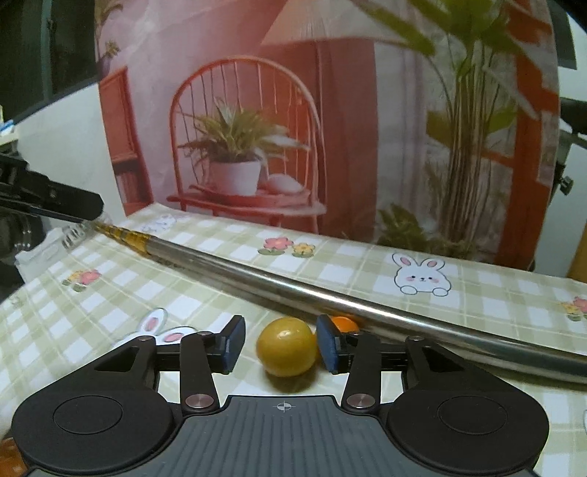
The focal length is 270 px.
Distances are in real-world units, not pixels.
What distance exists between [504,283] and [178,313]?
0.391 m

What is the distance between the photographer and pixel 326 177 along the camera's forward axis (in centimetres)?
54.2

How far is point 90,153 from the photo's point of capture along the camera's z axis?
3.376ft

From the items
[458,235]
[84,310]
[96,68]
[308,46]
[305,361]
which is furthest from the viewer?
[96,68]

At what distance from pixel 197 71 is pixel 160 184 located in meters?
0.350

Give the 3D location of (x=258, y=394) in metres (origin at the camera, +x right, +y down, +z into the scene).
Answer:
(-0.018, 0.105, 0.190)

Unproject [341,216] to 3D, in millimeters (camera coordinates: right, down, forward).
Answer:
(126, -86, 576)

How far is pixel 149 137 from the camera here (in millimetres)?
650

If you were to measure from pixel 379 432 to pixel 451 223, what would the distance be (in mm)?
536

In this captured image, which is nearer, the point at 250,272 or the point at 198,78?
the point at 250,272

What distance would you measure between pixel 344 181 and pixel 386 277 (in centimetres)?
29.1

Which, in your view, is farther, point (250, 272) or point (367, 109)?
point (367, 109)

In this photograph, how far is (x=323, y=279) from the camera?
308mm

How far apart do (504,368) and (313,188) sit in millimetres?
488

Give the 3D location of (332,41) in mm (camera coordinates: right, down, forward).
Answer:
(92, -391, 379)

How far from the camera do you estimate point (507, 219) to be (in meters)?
0.395

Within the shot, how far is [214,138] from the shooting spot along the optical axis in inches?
23.13

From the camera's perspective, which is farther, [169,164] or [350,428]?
[169,164]

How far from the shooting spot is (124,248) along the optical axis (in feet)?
1.364

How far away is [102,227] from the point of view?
48.5cm

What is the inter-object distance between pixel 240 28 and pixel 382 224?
51.6 centimetres

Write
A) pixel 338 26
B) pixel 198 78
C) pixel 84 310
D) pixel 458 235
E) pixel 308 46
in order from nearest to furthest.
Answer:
pixel 84 310 < pixel 338 26 < pixel 308 46 < pixel 458 235 < pixel 198 78

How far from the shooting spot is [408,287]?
27.9 centimetres
